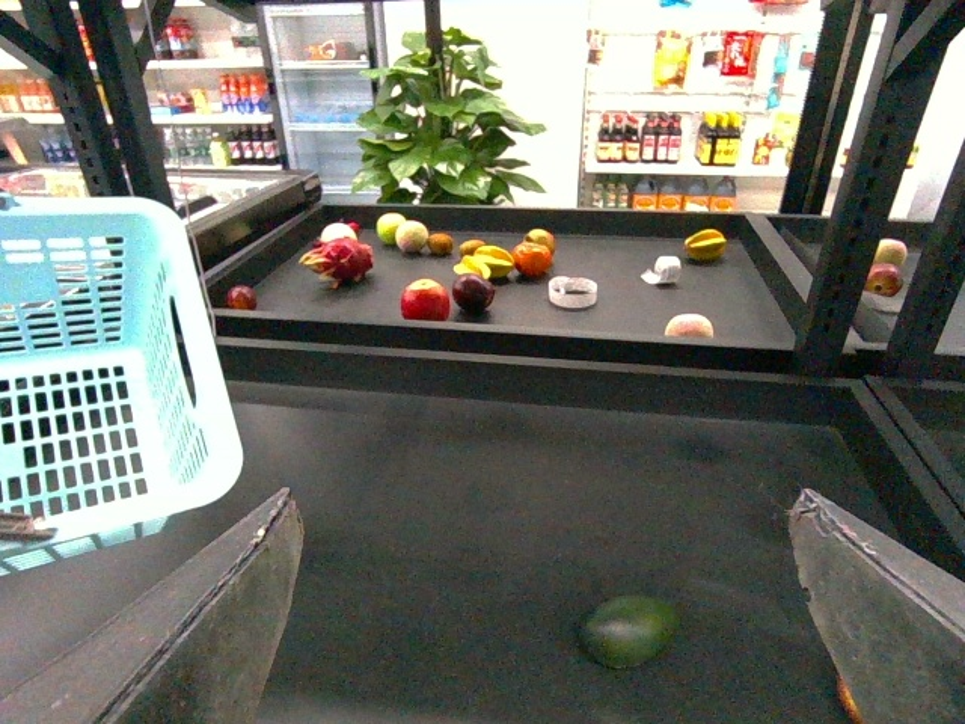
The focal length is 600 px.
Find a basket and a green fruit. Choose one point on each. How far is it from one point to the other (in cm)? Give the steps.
Basket: pixel (118, 430), depth ≈ 54.9 cm
Green fruit: pixel (631, 626), depth ≈ 53.5 cm
Gap in the image plane ≈ 50.0 cm
Depth gap = 54.9 - 53.5 = 1.4 cm
Distance = √(gap in the image plane² + depth gap²) = √(50.0² + 1.4²) = 50.0 cm
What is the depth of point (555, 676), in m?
0.535
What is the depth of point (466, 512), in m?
0.717
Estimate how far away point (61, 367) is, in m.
0.551
